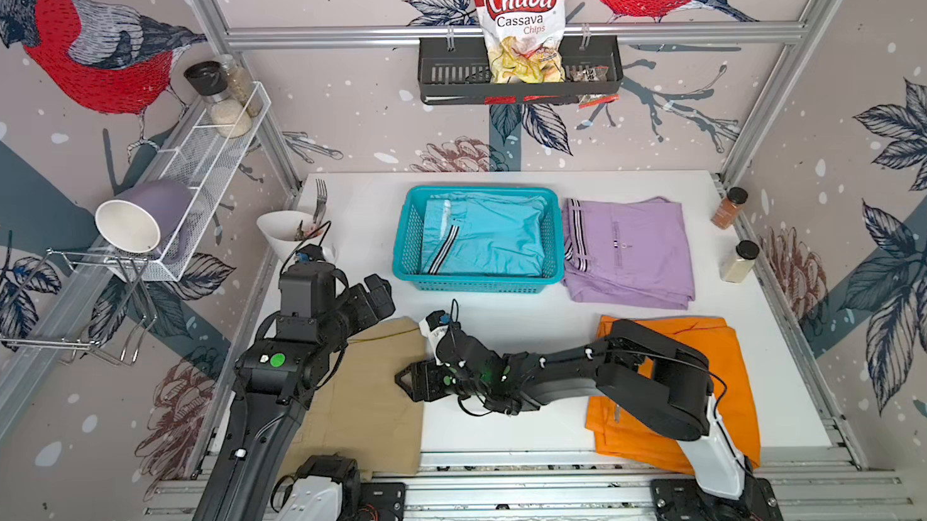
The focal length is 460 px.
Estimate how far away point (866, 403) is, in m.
0.838
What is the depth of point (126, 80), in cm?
73.4
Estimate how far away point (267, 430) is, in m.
0.455
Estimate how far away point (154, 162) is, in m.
0.761
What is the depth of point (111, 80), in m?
0.700
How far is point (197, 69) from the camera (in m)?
0.811
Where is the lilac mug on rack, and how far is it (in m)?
(138, 220), 0.621 m
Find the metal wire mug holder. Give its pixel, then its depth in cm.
(74, 303), 59.0 cm
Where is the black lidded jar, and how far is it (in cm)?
(210, 79), 79.3 cm
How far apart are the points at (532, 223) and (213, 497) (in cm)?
76.8
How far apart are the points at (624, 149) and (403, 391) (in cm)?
82.4
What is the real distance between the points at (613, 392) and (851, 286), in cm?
66.3
